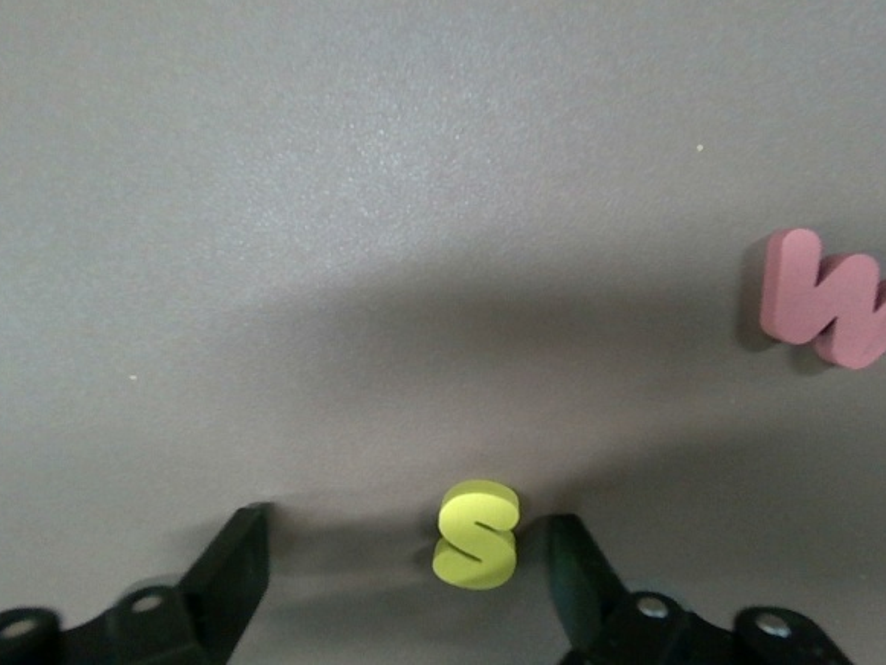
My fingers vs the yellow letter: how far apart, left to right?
I'd say 0.019 m right.
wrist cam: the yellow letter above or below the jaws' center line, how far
Estimate: 0.015 m up.
